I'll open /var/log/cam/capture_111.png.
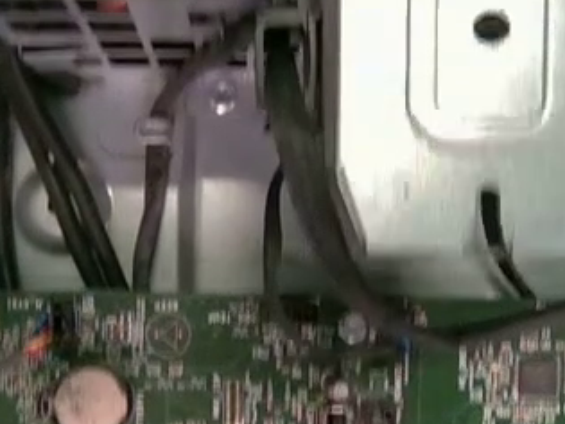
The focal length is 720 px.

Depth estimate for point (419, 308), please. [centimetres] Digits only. 19.7
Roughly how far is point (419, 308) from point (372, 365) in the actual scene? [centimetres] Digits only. 2.0
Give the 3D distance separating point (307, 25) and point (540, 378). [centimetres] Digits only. 11.9
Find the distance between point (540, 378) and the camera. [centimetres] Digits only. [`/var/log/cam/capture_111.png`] 19.7
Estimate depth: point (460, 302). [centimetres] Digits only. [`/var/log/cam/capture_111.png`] 19.8
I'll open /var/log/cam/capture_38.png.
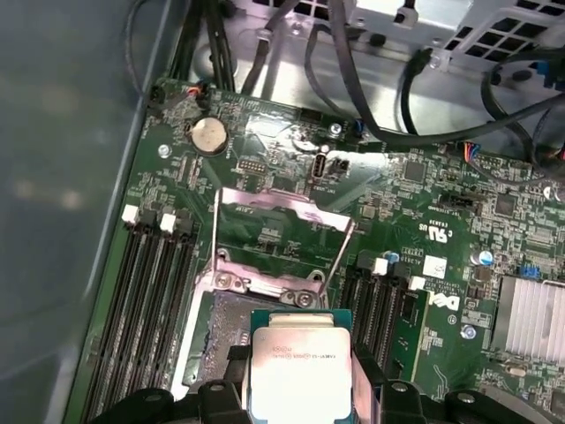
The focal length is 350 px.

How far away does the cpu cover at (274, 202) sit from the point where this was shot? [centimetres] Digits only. 20.2
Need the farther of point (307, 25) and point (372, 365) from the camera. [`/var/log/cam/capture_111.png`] point (372, 365)
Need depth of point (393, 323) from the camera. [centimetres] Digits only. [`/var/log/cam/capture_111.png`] 14.9
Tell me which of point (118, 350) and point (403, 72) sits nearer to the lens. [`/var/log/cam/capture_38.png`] point (118, 350)
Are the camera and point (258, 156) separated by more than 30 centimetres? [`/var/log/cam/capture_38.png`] no
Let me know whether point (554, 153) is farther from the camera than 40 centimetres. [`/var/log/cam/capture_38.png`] no
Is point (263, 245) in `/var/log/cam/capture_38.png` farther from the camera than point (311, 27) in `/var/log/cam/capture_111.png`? yes
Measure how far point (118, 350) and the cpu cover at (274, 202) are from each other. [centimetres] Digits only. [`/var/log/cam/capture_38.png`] 12.0
